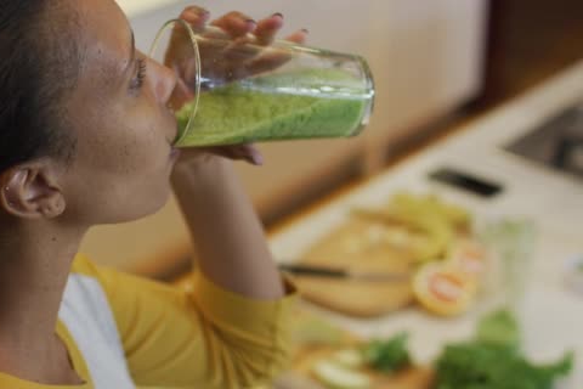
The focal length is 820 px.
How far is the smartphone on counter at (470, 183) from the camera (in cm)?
154.4
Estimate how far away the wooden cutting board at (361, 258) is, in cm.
134.1
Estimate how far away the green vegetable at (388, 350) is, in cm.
112.4
